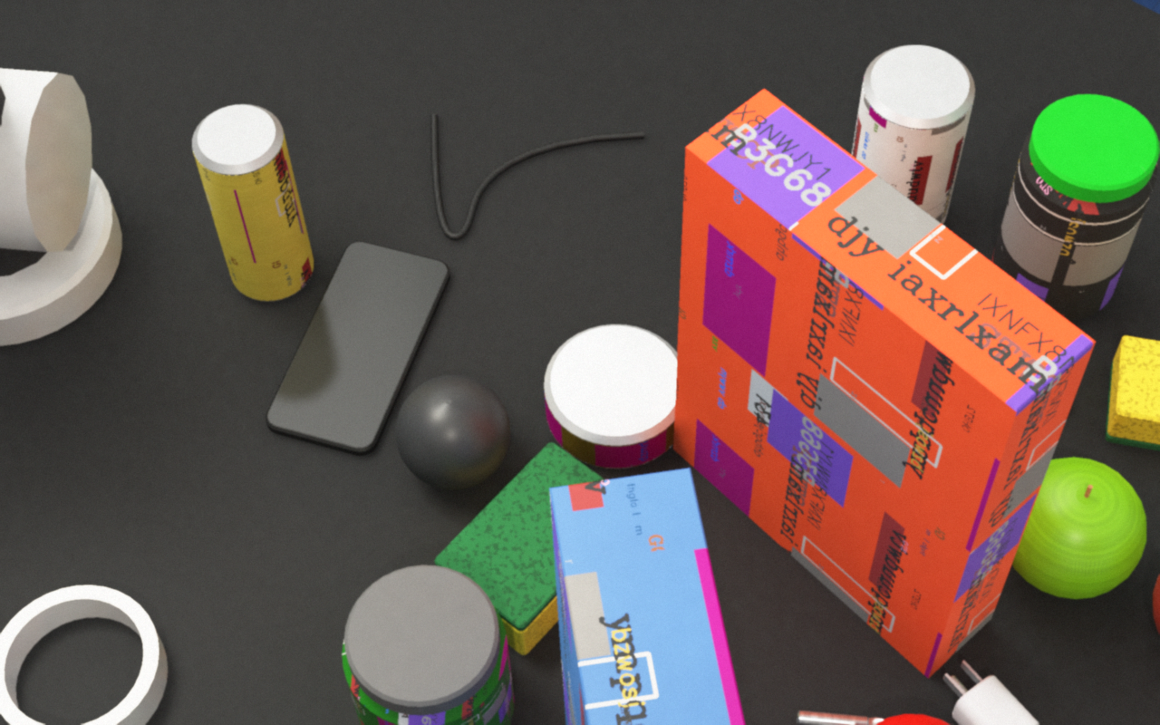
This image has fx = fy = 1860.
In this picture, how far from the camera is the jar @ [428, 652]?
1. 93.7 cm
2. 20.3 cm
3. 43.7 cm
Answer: 1. 93.7 cm
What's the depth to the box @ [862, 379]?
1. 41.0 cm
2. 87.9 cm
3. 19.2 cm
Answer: 2. 87.9 cm
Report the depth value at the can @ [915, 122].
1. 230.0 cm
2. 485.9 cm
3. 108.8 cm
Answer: 3. 108.8 cm
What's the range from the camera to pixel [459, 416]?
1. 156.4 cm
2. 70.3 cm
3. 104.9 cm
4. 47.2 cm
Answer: 3. 104.9 cm
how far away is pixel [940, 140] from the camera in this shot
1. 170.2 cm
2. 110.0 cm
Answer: 2. 110.0 cm
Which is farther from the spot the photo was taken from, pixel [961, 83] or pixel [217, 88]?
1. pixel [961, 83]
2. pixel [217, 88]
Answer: 2. pixel [217, 88]
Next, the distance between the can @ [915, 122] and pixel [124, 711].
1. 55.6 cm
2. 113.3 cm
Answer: 1. 55.6 cm
